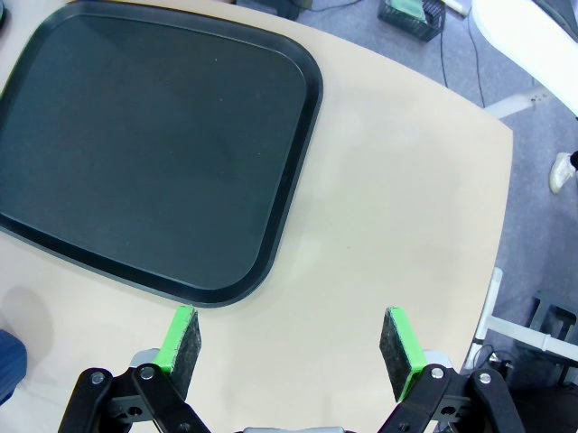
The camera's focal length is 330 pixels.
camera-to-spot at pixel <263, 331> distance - 11.7 in.
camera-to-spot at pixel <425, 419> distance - 3.0 in.
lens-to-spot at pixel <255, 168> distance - 11.6 in.
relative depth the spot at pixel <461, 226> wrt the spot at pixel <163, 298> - 2.1 in.
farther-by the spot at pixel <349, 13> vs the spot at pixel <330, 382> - 36.5 in.
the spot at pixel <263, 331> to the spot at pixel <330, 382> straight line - 3.7 in.
